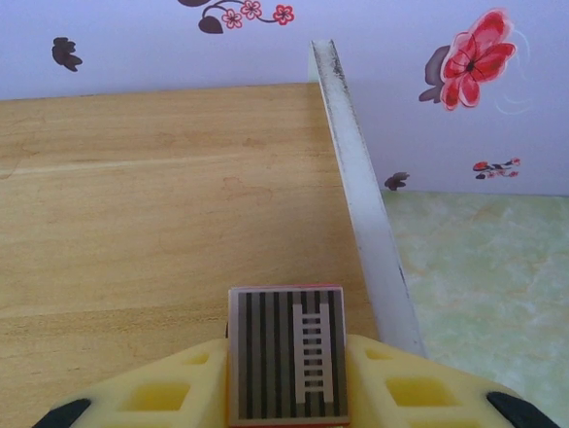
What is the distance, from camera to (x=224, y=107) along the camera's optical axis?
0.634 ft

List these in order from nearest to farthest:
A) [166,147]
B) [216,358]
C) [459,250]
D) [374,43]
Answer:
1. [216,358]
2. [166,147]
3. [374,43]
4. [459,250]

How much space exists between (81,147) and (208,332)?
112 millimetres

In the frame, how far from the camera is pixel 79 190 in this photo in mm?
162

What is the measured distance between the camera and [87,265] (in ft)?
0.46

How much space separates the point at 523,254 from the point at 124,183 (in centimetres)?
54.5

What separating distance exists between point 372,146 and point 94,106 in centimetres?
39.3

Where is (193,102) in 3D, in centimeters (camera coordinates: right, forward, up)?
(-4.7, 19.6, 5.8)

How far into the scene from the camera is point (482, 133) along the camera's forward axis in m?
0.49

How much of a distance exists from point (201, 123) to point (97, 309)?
0.325 ft

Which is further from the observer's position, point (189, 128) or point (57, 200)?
point (189, 128)

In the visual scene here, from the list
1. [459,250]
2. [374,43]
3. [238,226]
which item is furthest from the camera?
[459,250]

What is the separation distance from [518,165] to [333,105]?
492 millimetres

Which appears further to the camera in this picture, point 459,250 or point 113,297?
point 459,250

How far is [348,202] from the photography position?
5.09 inches

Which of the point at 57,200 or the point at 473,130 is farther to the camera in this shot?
the point at 473,130

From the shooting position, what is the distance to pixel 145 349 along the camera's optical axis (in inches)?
4.87

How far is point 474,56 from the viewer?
407 mm

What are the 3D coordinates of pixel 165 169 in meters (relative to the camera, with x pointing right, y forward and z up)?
(-0.053, 0.169, 0.020)

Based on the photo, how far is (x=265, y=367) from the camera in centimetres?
8.0

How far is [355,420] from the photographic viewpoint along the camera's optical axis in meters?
0.07

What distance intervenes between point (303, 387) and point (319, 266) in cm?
6.7

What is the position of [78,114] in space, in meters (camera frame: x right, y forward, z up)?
(-0.106, 0.190, 0.051)
